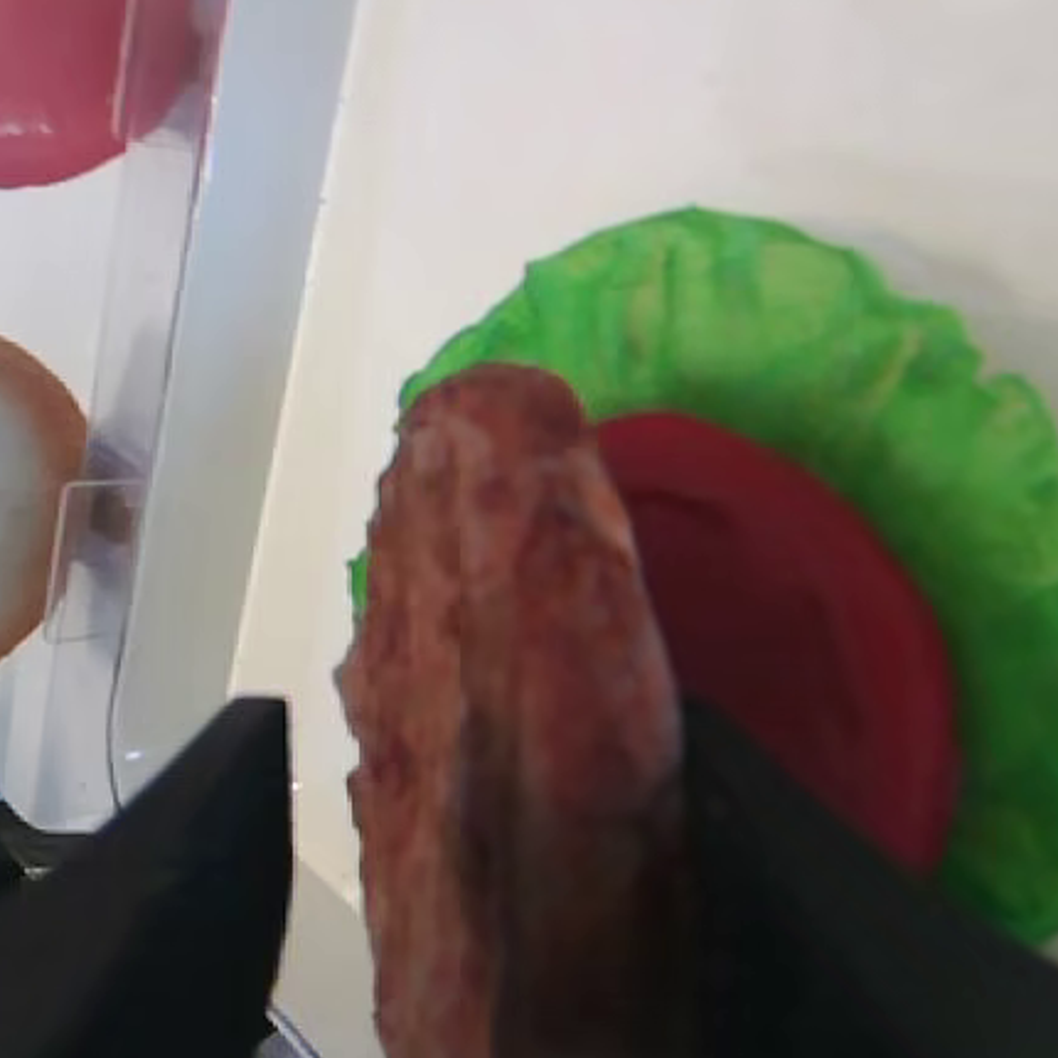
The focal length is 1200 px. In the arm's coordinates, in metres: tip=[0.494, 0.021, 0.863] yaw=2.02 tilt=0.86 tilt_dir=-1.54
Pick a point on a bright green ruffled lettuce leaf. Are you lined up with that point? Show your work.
Bright green ruffled lettuce leaf: pixel (751, 326)
Going straight down, the gripper lands at: (833, 684)
Error right in the image ≈ 0.000 m
Error up in the image ≈ 0.050 m
Image right, in the arm's axes = (cos(yaw), sin(yaw)) = (cos(2.02), sin(2.02)) = (-0.434, 0.901)
Image up, in the arm's axes = (-sin(yaw), cos(yaw)) = (-0.901, -0.434)
Move = error right × image right + error up × image up = 0.000 × (-0.434, 0.901) + 0.050 × (-0.901, -0.434) = (-0.045, -0.022) m
Target = tip + move = (0.494, 0.021) + (-0.045, -0.022) = (0.449, -0.001) m
Distance to move = √((-0.045)² + (-0.022)²) = 0.050 m
Lined up (within 0.02 m)? 0.050 ≥ 0.02, so no
